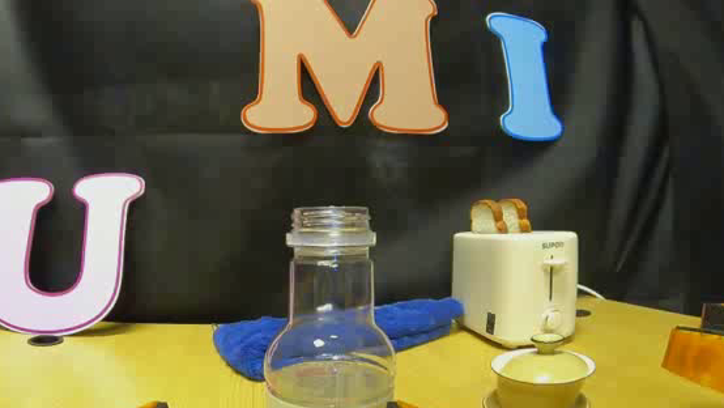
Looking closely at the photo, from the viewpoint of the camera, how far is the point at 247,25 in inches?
24.60

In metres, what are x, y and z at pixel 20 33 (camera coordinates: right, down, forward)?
(-0.595, -0.378, 0.511)

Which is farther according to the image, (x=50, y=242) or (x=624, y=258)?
(x=624, y=258)

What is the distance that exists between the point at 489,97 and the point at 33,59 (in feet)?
2.76

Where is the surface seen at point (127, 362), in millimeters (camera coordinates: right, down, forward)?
(-267, 212, 398)

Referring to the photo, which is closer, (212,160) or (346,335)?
(346,335)

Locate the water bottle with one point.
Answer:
[329,403]

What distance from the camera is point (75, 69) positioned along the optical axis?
0.55 m

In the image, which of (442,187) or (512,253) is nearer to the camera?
(512,253)

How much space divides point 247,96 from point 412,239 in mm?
382

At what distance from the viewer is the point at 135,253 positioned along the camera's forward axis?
0.59 metres

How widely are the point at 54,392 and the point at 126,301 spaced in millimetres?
319

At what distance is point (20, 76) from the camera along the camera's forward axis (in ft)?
1.69

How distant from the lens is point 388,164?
697 millimetres

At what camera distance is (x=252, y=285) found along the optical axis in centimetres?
63.5

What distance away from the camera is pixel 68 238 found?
0.55 meters

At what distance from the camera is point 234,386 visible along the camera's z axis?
14.50 inches

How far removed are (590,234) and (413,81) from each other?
50.2 centimetres
